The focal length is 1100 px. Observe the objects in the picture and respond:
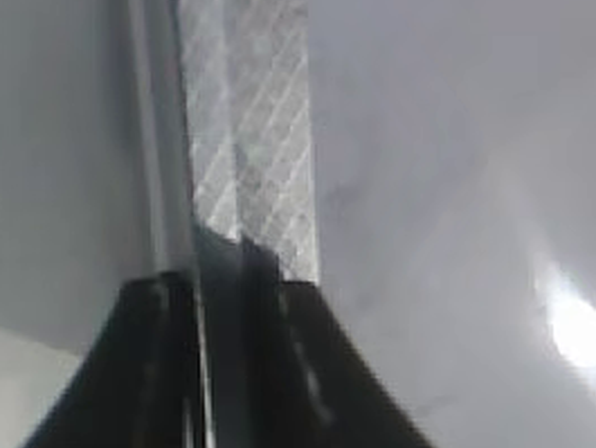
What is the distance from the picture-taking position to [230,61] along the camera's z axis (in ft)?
0.403

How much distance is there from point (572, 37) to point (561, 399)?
5.9 centimetres

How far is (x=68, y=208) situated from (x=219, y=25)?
0.104ft

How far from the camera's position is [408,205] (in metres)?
0.161

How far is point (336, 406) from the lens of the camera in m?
0.093

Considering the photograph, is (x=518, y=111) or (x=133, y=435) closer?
(x=133, y=435)

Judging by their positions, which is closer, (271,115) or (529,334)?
(271,115)

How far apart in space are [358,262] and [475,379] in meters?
0.030

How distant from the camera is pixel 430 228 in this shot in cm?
16.4

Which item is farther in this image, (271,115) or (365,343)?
(365,343)

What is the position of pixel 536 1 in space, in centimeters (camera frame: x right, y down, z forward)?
(3.4, -3.1, 15.7)

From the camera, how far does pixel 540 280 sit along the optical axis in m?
0.175

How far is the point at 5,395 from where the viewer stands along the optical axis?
14.0 centimetres

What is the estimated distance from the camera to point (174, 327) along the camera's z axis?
4.21 inches

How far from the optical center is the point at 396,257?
163 millimetres

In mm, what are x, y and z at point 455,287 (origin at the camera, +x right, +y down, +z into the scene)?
(23, 9, 169)

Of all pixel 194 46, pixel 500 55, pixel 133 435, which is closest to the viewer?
pixel 133 435

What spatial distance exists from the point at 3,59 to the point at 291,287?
43 mm

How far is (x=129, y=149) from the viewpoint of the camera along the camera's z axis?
0.138 m

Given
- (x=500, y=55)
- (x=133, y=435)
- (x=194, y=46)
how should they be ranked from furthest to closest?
(x=500, y=55) > (x=194, y=46) > (x=133, y=435)

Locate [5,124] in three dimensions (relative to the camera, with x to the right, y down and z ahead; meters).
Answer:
(-0.034, -0.011, 0.128)

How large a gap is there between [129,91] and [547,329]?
8.0 cm
